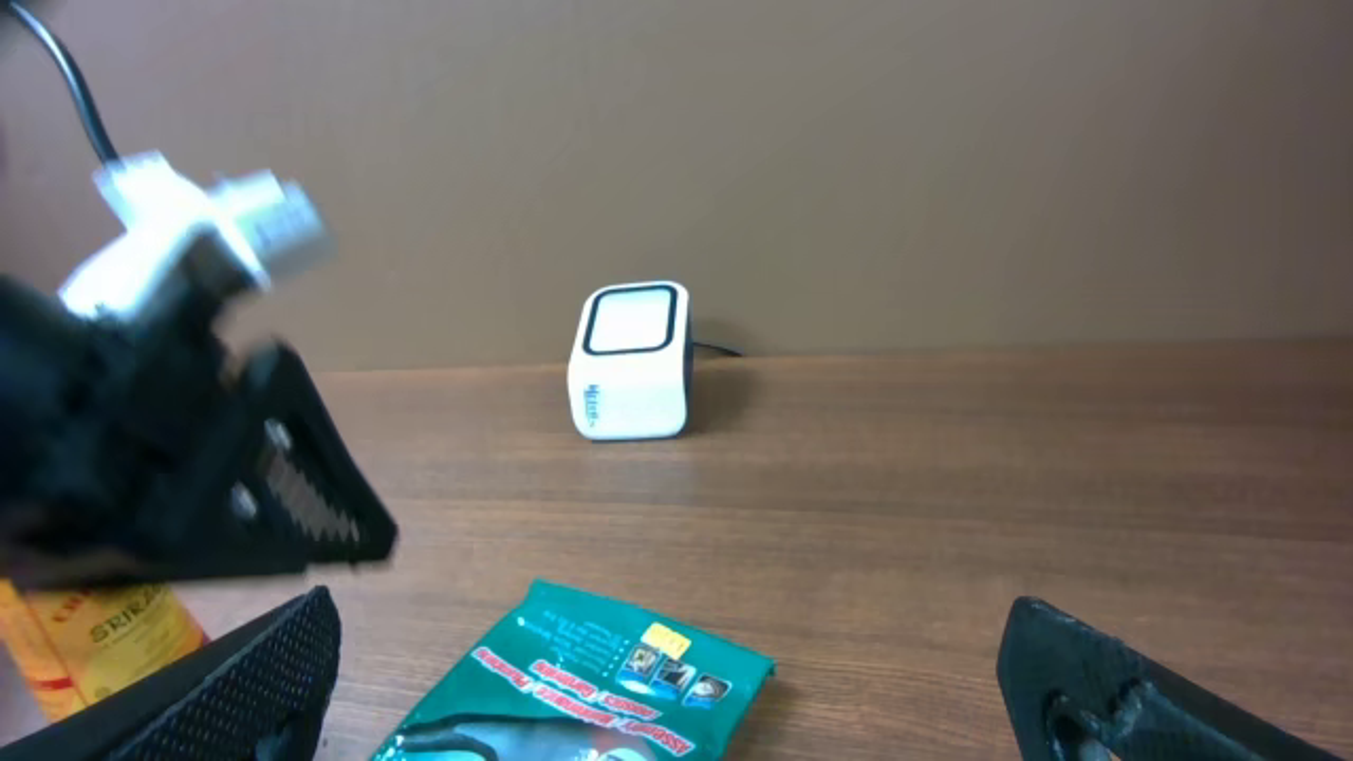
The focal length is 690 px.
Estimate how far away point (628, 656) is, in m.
0.31
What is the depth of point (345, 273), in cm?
70.3
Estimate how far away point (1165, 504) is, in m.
0.38
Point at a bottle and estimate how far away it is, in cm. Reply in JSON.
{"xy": [91, 637], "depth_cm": 27.0}
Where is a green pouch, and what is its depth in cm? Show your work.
Pixel: (588, 683)
Endpoints: (451, 671), (772, 671)
Apparent size = 772 − 451 = 321 px
Physical size ≈ 14.6 cm
Distance from the camera = focal length × physical size ÷ apparent size = 690 × 14.6 ÷ 321 = 31.4 cm
